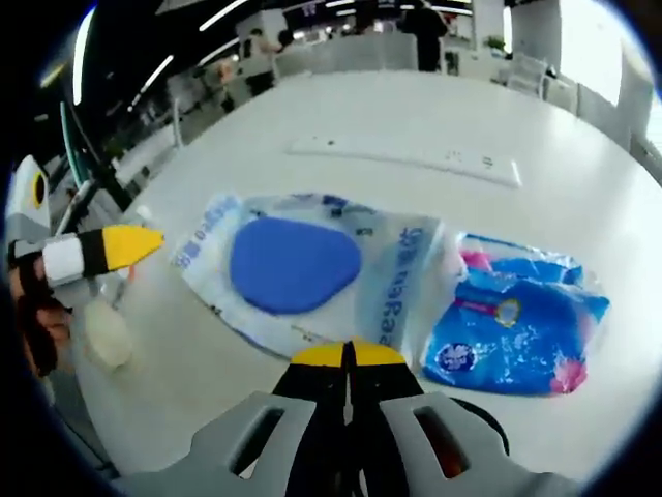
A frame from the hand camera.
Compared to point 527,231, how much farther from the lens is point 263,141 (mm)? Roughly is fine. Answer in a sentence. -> Point 263,141 is farther by 182 mm.
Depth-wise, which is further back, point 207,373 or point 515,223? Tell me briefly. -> Point 515,223, I'd say.
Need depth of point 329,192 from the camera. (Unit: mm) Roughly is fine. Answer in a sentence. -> It's roughly 207 mm from the lens.
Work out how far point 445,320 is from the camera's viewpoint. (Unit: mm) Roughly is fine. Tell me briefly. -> Somewhere near 108 mm.
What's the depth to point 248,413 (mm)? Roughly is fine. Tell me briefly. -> Estimated at 46 mm.
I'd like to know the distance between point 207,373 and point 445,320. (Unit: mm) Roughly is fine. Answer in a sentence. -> That's roughly 166 mm.
